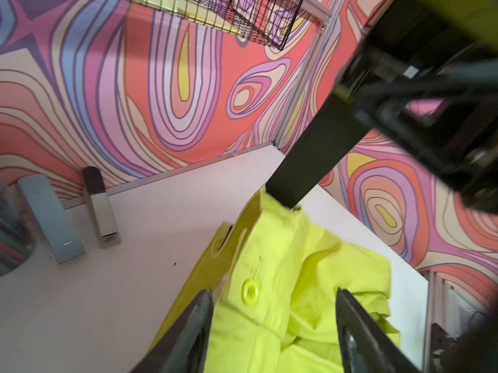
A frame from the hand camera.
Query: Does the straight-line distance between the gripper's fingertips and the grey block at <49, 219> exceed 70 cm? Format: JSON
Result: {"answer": false}
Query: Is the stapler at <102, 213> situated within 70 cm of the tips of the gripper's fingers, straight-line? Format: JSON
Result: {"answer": true}
